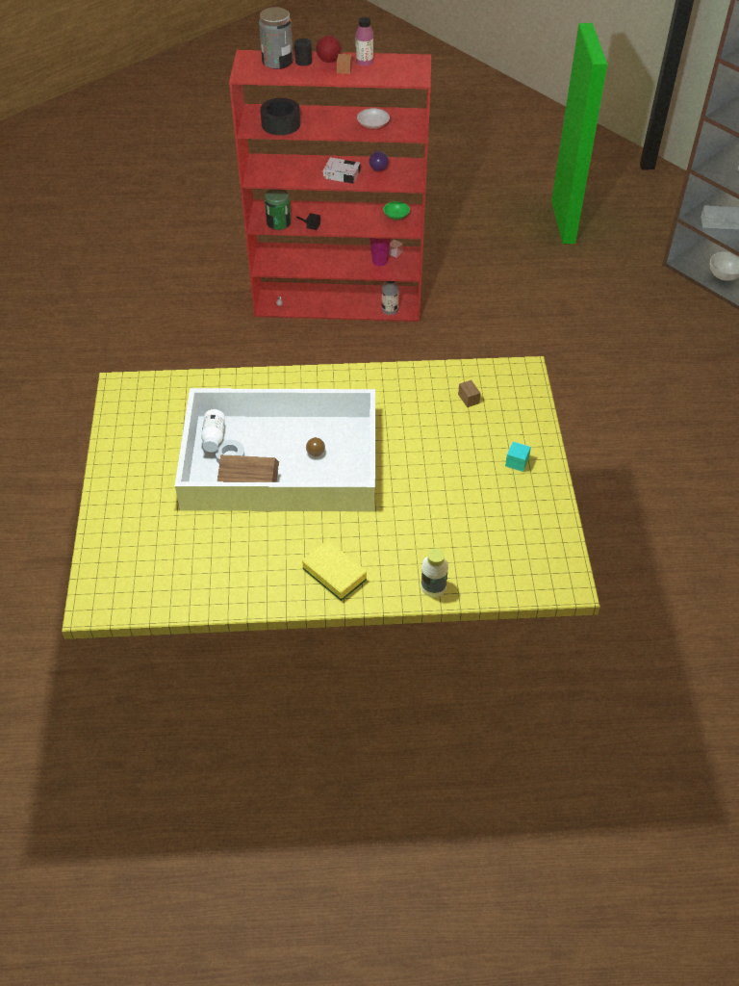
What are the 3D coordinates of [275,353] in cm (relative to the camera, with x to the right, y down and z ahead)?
(-29.1, -43.1, 339.5)

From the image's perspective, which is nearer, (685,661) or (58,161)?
(685,661)

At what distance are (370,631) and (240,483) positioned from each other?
80.5cm

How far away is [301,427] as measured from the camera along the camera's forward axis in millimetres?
2274

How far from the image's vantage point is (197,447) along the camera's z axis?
7.341 feet

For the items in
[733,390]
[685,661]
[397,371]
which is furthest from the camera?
[733,390]

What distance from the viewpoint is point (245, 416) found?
7.519ft

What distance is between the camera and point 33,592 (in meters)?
2.83

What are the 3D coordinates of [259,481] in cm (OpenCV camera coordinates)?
(-21.4, -2.1, 212.4)

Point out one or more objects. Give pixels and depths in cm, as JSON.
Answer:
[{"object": "bottle", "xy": [213, 429], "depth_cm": 219.0}, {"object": "cube", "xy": [518, 456], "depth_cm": 217.4}]

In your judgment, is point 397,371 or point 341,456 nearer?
point 341,456

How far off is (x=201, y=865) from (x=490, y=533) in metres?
0.98

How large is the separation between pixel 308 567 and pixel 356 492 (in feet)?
0.58

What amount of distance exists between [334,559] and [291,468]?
26.4 centimetres

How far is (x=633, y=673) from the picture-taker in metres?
2.68

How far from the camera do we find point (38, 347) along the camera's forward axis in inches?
134.41

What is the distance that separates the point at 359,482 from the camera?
2083 mm

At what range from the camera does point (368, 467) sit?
2203 mm
